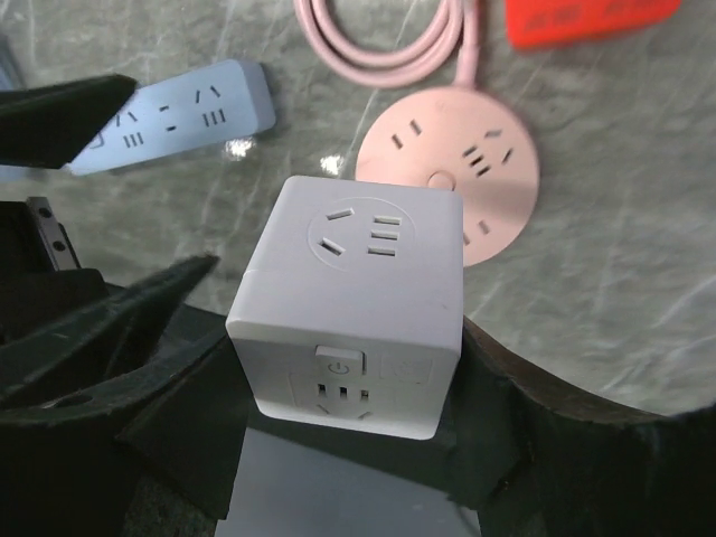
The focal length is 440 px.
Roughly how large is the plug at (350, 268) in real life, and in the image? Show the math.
True span ≈ 7.8 cm
Opposite edges: (333, 427), (360, 182)
Span in pixels = √((360 - 333)² + (427 - 182)²) = 246 px
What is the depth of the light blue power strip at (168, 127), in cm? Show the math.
True span ≈ 4.3 cm
Opposite edges: (157, 83), (174, 152)
Span in pixels = √((174 - 157)² + (152 - 83)²) = 71 px
Depth = focal length · true span / span in pixels = 440 · 4.3 / 71 = 26.6 cm
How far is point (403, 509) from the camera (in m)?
0.397
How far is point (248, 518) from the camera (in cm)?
46.9
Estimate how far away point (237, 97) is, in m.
0.261
